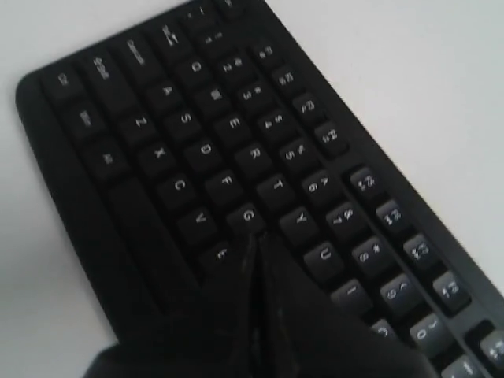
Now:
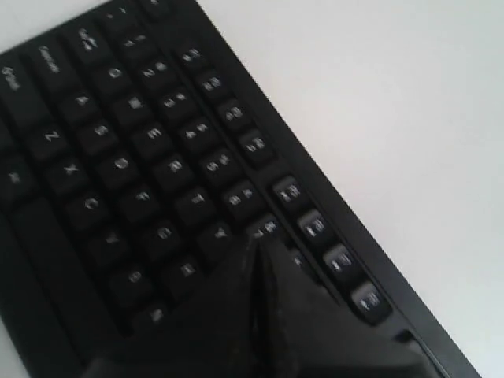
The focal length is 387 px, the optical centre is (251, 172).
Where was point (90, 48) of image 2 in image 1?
[172, 43]
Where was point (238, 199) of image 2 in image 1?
[315, 187]
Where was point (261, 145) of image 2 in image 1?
[335, 136]
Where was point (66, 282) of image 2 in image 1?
[157, 258]
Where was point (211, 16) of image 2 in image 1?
[276, 20]
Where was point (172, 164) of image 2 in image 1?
[253, 152]
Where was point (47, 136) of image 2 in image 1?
[137, 122]
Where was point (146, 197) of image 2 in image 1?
[229, 181]
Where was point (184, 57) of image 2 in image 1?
[260, 53]
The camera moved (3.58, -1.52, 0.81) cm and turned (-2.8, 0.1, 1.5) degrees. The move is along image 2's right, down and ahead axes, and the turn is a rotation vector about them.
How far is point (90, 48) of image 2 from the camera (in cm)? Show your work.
In image 1: (172, 43)
Lens distortion: small
With the camera's turn undone = (172, 43) rotated by (2.8, -0.1, -1.5) degrees = (166, 24)
Disparity in x = 166 - 90 = 76 px
Pixels from centre = 166 - 251 = -85 px
Depth = (focal length * move right - pixels from centre * move ahead) / disparity = (387 * 3.58 - (-85) * 0.81) / 76 = (1385.46 - (-68.85)) / 76 = 1454.31 / 76 = 19.1 cm
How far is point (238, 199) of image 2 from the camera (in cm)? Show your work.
In image 1: (315, 187)
Lens distortion: small
With the camera's turn undone = (315, 187) rotated by (2.8, -0.1, -1.5) degrees = (314, 166)
Disparity in x = 314 - 238 = 76 px
Pixels from centre = 314 - 251 = 63 px
Depth = (focal length * move right - pixels from centre * move ahead) / disparity = (387 * 3.58 - 63 * 0.81) / 76 = (1385.46 - 51.03) / 76 = 1334.43 / 76 = 17.6 cm
